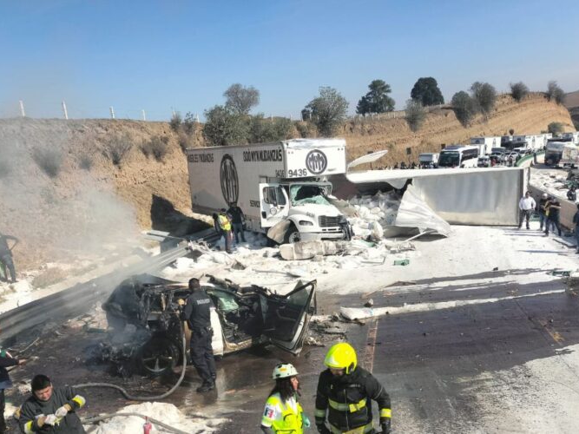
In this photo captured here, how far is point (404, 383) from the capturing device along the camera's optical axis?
6.79 meters

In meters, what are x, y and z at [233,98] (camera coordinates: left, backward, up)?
(7.08, -58.79, 14.92)

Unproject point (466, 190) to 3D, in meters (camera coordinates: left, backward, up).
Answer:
(-7.29, -18.93, 1.09)

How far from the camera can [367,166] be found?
48.6 metres

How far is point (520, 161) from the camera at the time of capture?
41149 mm

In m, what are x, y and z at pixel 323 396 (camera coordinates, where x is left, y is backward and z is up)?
(-0.29, -3.90, -1.50)

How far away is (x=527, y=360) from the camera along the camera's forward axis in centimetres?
729

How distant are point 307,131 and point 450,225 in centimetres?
3126

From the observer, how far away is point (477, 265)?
44.6 feet

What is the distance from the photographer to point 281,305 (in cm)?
827

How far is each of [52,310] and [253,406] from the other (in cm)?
772

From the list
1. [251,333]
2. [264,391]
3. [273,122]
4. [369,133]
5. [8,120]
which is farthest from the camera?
[369,133]

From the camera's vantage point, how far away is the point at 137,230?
21.8m

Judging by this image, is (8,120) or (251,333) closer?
(251,333)

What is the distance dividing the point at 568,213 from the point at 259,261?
12498 mm

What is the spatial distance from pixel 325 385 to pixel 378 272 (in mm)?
9684

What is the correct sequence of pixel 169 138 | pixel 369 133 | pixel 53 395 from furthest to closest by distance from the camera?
pixel 369 133
pixel 169 138
pixel 53 395

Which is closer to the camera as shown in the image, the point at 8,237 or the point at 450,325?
the point at 450,325

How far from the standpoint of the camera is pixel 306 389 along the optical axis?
22.2 feet

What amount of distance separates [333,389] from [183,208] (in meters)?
25.4

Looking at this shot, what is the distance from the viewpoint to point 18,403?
690 cm

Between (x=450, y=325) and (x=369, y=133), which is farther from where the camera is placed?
(x=369, y=133)

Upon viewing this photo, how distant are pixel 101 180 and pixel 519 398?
953 inches
